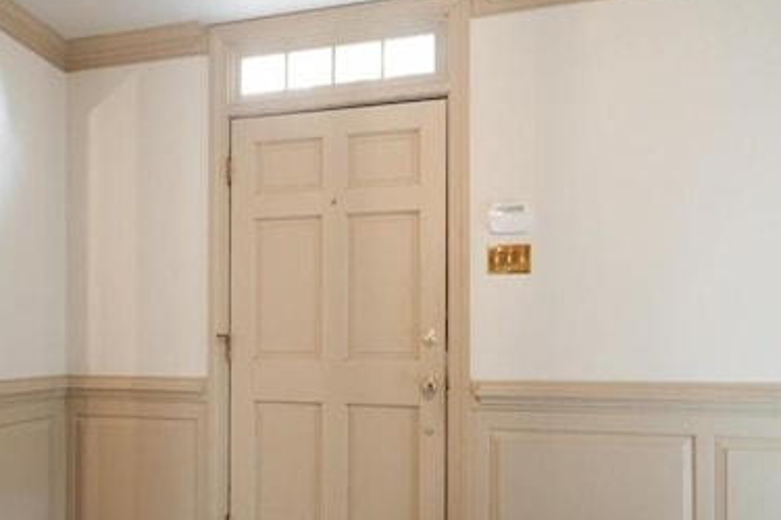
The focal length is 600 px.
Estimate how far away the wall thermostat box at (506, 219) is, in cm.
239.8
